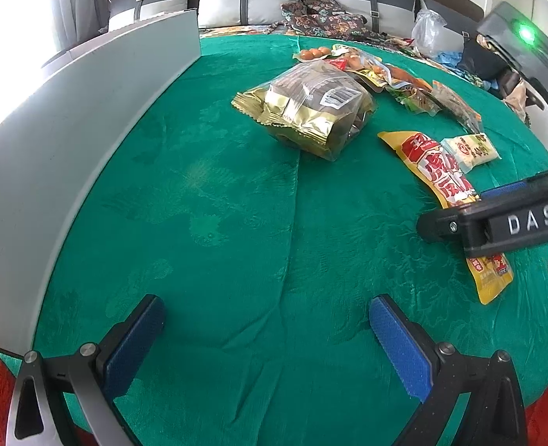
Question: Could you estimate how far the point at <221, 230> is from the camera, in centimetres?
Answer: 13.7 cm.

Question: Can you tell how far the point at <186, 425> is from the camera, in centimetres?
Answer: 7.5 cm.

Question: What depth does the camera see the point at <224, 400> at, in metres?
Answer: 0.085 m.

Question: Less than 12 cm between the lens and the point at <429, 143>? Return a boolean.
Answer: False

